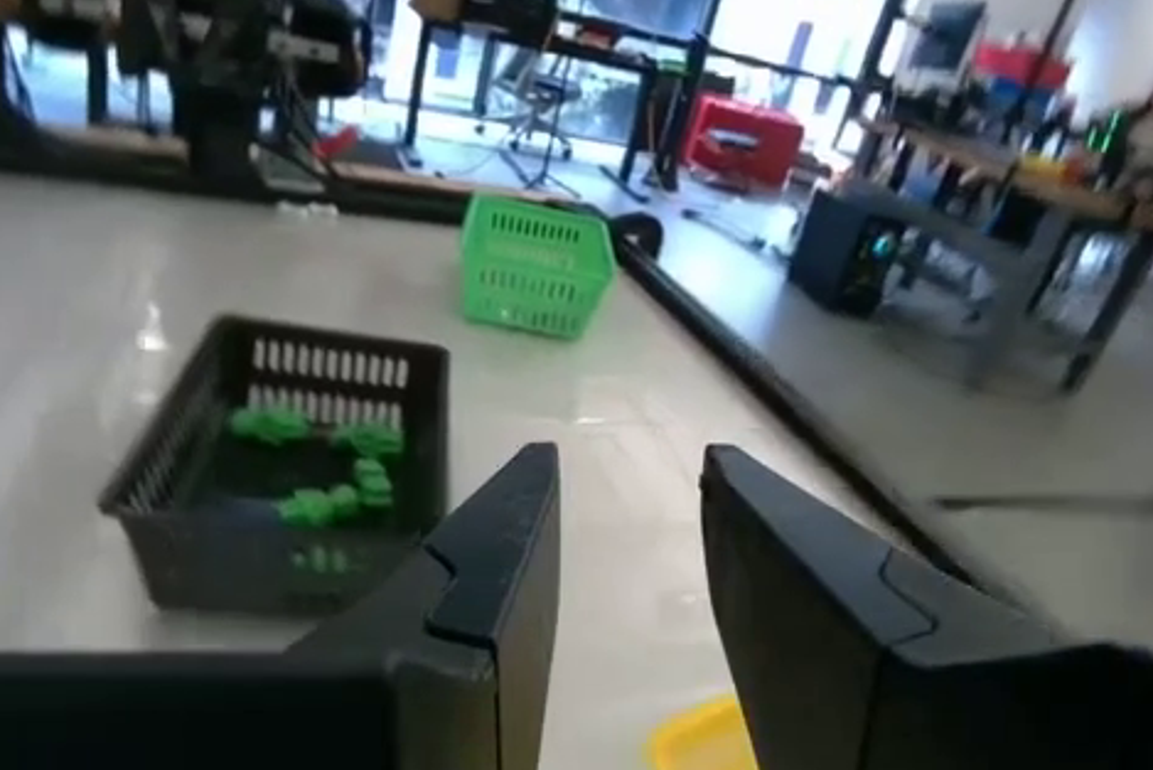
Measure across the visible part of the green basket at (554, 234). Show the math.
Actual size ~ 10.1 cm
Edges: (464, 254), (609, 283)
Size in the image = sqrt((609 - 464)**2 + (283 - 254)**2) = 148 px
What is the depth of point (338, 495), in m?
0.342
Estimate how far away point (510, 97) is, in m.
3.667
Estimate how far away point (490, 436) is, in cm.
43.6
